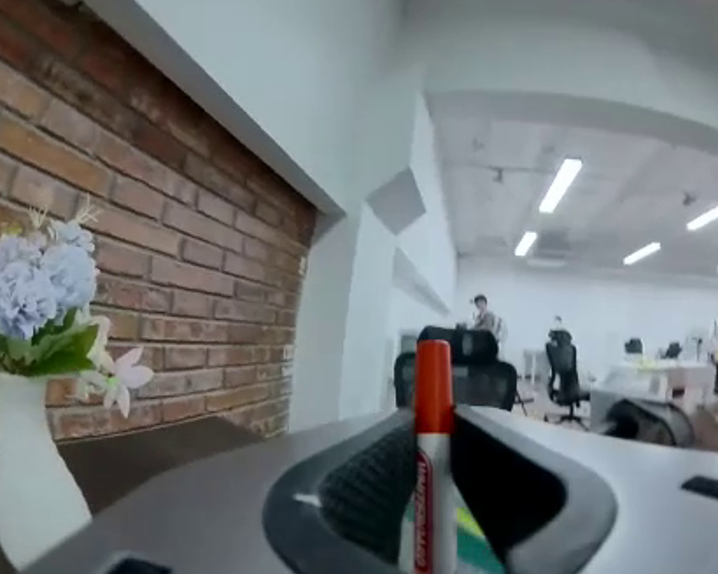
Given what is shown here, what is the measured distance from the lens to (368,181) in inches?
37.55

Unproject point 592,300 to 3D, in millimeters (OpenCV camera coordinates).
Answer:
(4414, 281, 3797)

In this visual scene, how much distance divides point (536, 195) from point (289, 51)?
3785mm

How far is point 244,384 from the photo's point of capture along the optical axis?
0.747 meters

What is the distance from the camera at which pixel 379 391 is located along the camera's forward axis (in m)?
1.174

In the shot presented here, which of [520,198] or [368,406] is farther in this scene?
[520,198]

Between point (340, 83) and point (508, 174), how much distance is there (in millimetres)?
2916

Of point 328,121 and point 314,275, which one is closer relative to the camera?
point 328,121

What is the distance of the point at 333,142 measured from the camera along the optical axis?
841 mm

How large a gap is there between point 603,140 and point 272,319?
336.8 centimetres

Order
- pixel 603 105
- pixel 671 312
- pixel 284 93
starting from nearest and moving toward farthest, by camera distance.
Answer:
pixel 284 93, pixel 603 105, pixel 671 312

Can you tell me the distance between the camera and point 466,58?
3.301 ft

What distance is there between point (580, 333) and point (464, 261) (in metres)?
2.718

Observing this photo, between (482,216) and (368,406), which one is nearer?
(368,406)

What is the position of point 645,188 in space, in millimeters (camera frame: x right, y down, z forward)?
(3714, -1379, 2085)

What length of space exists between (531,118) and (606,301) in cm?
485.7

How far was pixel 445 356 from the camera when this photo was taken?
108mm

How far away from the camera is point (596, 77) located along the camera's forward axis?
28.94 inches

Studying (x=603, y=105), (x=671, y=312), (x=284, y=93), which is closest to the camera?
(x=284, y=93)

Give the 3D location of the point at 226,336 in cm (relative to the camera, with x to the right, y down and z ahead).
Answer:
(-35.1, 12.9, 69.5)

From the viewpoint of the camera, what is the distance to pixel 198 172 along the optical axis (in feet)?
1.880

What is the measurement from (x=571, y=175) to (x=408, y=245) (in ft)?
7.389

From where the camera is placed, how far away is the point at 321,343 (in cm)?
92.4
